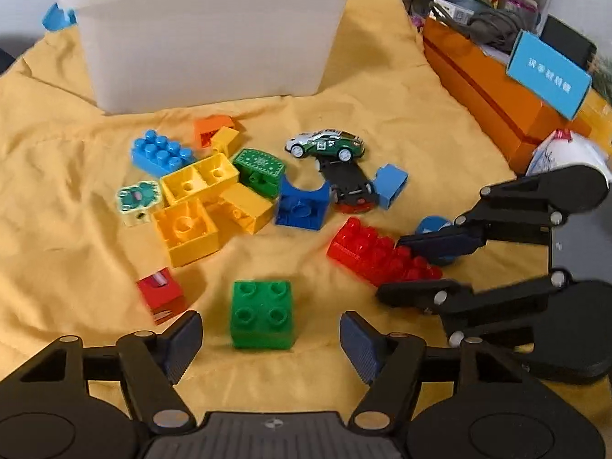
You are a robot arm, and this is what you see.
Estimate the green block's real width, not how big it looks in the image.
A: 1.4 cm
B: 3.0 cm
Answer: B: 3.0 cm
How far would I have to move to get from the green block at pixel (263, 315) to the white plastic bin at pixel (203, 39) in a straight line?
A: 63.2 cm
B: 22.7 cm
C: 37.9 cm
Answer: B: 22.7 cm
